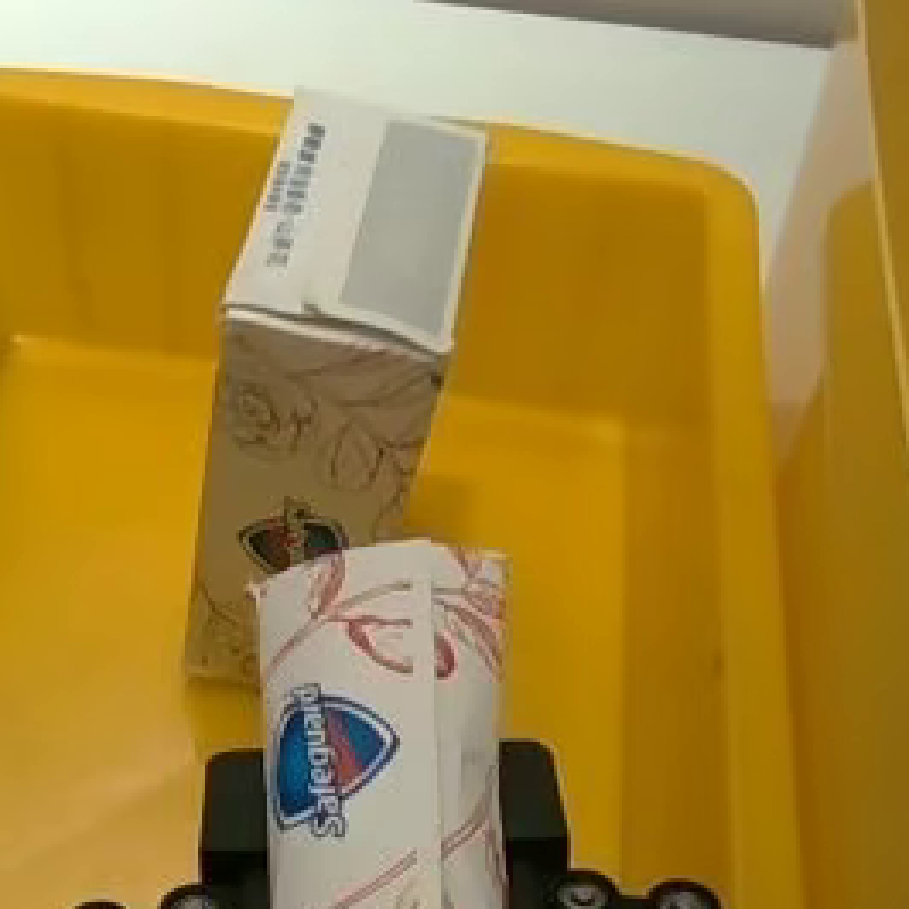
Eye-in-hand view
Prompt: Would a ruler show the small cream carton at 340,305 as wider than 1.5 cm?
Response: yes

